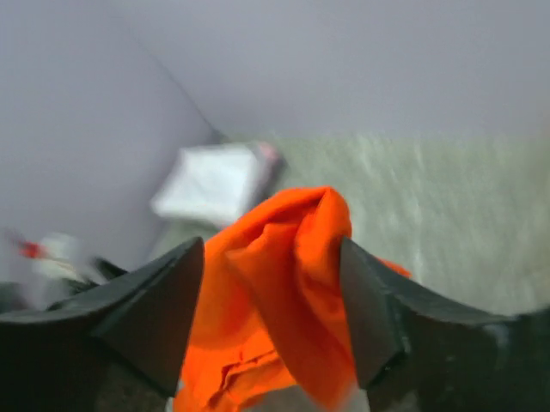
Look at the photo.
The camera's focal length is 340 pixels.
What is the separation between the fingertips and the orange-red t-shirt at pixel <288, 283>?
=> 21 millimeters
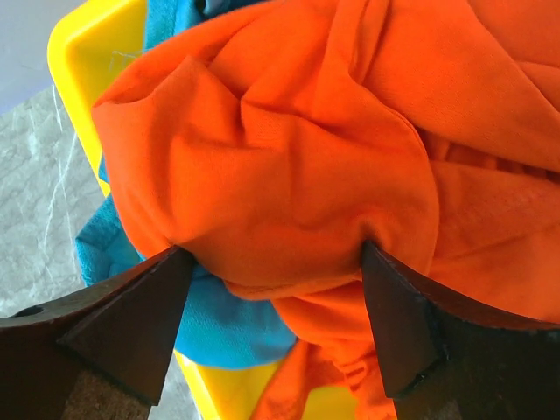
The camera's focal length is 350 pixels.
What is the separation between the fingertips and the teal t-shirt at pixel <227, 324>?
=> 38 millimeters
